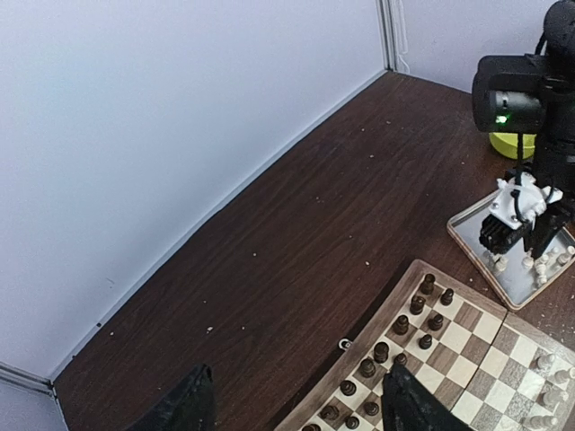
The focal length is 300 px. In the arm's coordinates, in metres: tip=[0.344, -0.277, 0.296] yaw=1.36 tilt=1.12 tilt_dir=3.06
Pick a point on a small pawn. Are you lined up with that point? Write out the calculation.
Small pawn: pixel (544, 363)
Spot straight below the gripper: (358, 414)
Error right in the picture: about 0.228 m
Error up in the picture: about 0.014 m
Picture right, in the arm's axes = (cos(yaw), sin(yaw)) = (cos(1.36), sin(1.36)) = (0.209, 0.978)
Picture up, in the arm's axes = (-sin(yaw), cos(yaw)) = (-0.978, 0.209)
Move = error right * picture right + error up * picture up = 0.228 * (0.209, 0.978) + 0.014 * (-0.978, 0.209) = (0.034, 0.226) m
New position = tip + move = (0.344, -0.277) + (0.034, 0.226) = (0.378, -0.051) m
Distance to move = sqrt(0.034^2 + 0.226^2) = 0.229 m
Lined up (within 0.02 m)? 0.229 >= 0.02, so no
